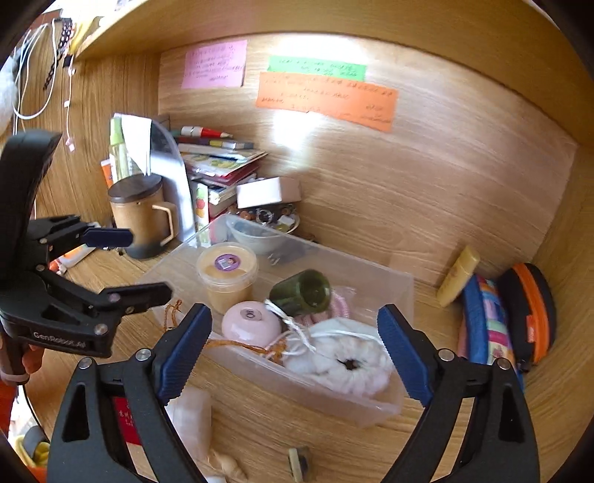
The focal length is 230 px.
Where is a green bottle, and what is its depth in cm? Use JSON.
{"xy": [302, 293], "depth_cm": 19.5}
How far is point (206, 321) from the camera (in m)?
0.10
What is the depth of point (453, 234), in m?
0.29
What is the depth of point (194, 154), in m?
0.30
